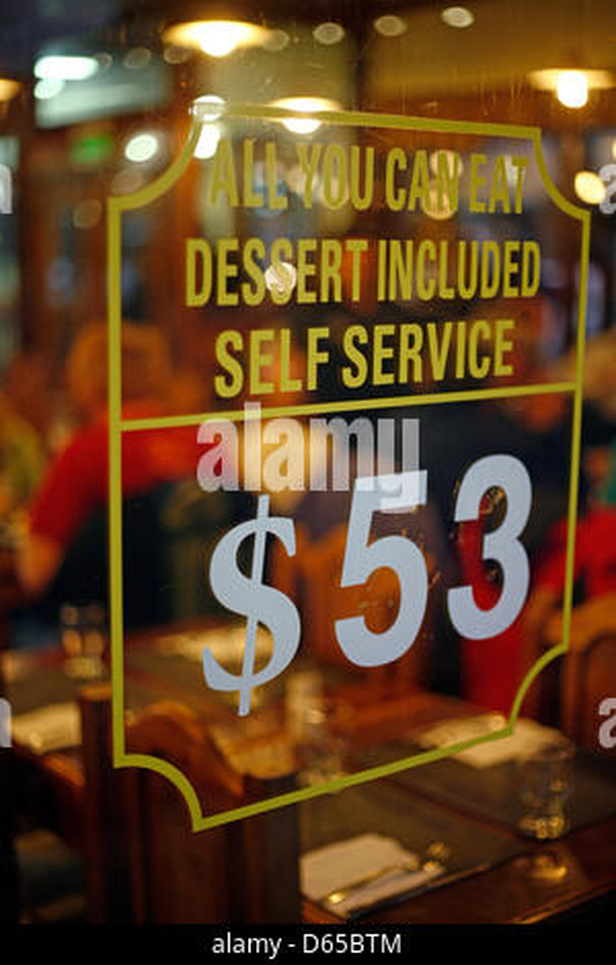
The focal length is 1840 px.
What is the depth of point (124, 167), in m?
1.798
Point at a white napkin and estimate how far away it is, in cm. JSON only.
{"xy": [495, 748], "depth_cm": 246.4}
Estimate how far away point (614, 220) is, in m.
2.281
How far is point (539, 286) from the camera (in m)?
2.144
